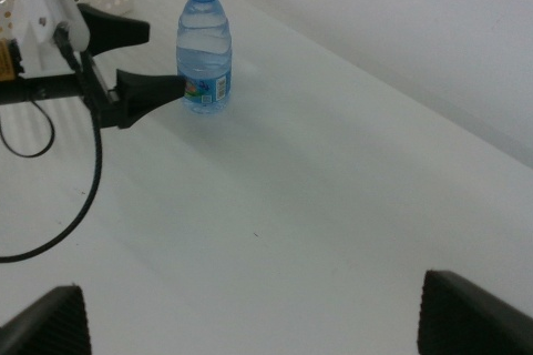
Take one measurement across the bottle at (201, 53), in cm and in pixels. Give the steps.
True size ~ 6.2 cm
Endpoints: (176, 53), (232, 53)
Size in pixels = 232 - 176 = 56 px
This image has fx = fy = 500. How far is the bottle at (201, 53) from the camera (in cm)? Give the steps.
Distance from the camera = focal length * true size / size in pixels = 500 * 6.2 / 56 = 55.4 cm
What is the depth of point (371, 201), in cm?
55.6
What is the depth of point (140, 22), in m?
0.533
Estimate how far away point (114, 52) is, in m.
0.660
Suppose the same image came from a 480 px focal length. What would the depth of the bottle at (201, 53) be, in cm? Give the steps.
Distance from the camera = focal length * true size / size in pixels = 480 * 6.2 / 56 = 53.1 cm
